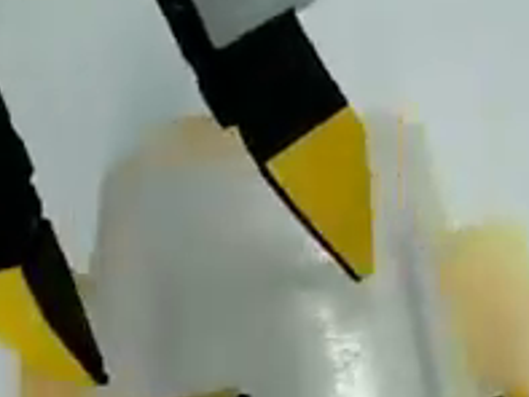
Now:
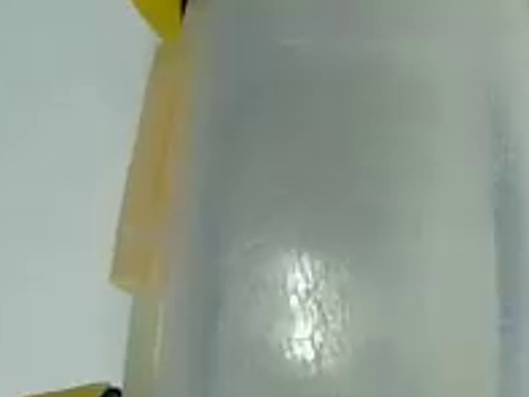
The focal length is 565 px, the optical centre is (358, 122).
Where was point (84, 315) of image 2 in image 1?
[127, 326]
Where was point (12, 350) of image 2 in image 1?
hidden
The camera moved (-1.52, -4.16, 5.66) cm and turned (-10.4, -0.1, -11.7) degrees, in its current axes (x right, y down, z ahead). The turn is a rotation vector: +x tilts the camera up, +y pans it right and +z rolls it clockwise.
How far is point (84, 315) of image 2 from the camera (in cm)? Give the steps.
Match in image 1: (127, 326)
Lens distortion: too large to triangulate
Depth ≈ 17.3 cm
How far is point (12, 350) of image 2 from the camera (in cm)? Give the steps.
Match in image 1: hidden, so can't triangulate
Depth ≈ 16.3 cm
